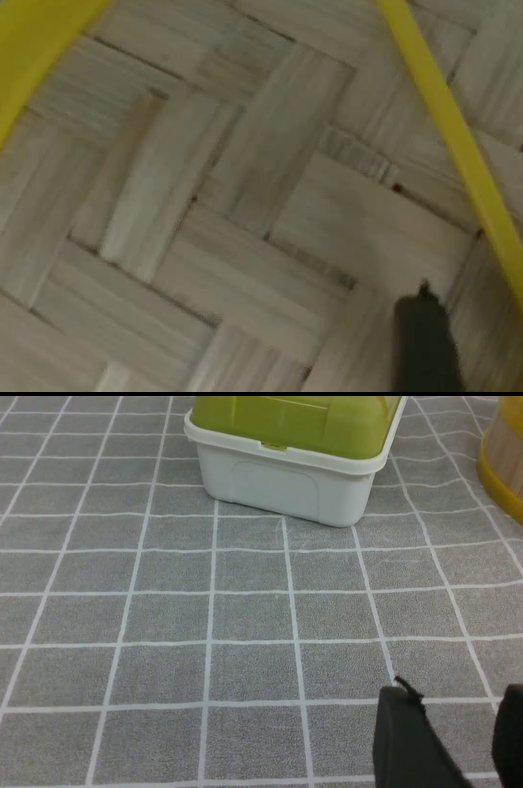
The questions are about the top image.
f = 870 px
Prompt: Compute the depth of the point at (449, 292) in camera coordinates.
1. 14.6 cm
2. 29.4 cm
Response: 1.

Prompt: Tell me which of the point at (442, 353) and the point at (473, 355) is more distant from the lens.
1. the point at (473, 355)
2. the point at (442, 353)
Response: 1.

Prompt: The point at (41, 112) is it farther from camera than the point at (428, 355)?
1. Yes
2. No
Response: 1.

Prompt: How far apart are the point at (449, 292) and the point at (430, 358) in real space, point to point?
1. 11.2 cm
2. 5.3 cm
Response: 2.

